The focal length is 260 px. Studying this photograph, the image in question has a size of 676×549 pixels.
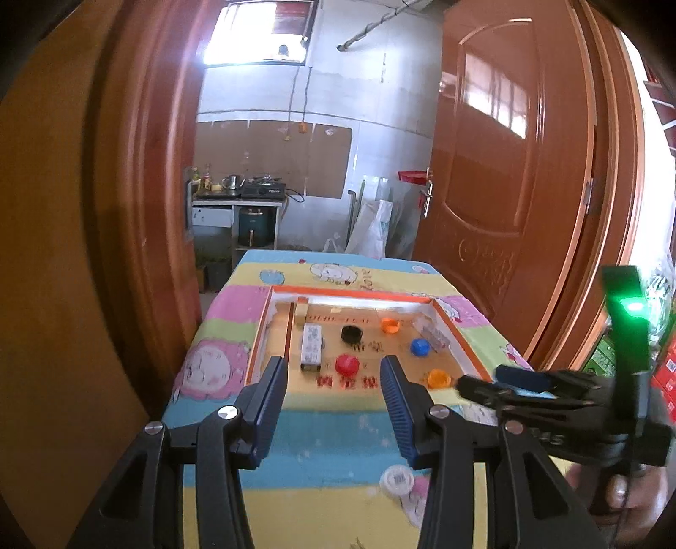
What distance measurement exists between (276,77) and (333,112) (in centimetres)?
62.2

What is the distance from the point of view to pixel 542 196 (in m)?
0.518

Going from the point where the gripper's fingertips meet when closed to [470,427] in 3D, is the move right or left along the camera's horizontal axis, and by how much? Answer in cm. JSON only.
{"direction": "right", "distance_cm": 4.4}

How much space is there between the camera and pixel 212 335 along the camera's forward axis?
0.331 meters

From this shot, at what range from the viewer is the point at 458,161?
0.894 meters

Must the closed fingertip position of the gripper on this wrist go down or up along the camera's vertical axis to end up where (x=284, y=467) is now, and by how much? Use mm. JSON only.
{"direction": "down", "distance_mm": 119}

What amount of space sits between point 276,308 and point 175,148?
29.3 centimetres

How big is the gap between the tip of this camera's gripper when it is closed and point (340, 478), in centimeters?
14.1

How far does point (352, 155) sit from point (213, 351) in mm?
2193

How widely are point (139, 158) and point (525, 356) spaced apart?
3.053ft

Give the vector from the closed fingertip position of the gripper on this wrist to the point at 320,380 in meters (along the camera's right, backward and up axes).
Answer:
(-0.017, -0.167, -0.067)

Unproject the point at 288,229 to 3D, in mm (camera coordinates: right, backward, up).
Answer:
(-412, -2208, 580)

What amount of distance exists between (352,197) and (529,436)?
7.650 feet

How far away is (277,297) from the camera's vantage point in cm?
43.8

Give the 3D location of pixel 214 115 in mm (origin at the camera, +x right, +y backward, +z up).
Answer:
(-1054, -1667, 1565)

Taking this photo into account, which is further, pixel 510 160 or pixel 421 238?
pixel 421 238

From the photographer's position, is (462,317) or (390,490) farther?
(462,317)

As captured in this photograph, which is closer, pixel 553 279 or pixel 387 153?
pixel 553 279

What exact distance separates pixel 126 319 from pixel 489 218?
3.210 ft

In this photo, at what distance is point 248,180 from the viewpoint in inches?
66.33

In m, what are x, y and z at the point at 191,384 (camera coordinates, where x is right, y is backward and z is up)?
(-0.163, -0.249, -0.102)

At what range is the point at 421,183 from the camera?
59.33 inches

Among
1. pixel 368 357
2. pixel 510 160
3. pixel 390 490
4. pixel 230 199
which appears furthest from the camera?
pixel 230 199

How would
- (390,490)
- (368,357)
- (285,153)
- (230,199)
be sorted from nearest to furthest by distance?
1. (390,490)
2. (368,357)
3. (230,199)
4. (285,153)

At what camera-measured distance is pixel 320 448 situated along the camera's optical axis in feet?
0.709

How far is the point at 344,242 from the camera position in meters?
2.308

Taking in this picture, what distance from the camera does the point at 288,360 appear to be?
318mm
